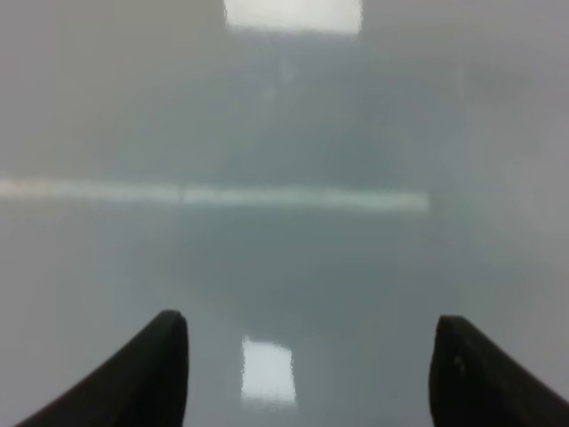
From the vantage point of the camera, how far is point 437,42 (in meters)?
0.22

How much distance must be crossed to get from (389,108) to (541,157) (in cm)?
6.5

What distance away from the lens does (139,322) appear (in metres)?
0.23

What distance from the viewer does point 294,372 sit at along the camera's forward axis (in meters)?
0.23

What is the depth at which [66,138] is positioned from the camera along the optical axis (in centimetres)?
22.7

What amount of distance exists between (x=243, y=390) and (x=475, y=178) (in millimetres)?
134

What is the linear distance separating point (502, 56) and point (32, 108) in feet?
0.63

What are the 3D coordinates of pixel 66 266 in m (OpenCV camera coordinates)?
(-0.093, 0.024, 0.233)

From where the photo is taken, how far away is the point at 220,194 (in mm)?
228

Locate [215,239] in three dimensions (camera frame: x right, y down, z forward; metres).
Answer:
(-0.029, 0.012, 0.230)

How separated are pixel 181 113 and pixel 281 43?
0.05 metres

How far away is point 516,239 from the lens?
0.740 feet

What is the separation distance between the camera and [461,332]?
0.10 metres

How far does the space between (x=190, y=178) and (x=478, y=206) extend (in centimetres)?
12.0

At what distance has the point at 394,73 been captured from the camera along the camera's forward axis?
22.1 cm

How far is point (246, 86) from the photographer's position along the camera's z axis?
22.3 centimetres

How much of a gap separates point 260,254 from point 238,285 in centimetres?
1.6

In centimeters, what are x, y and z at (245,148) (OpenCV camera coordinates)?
(-1.6, -2.6, 22.5)
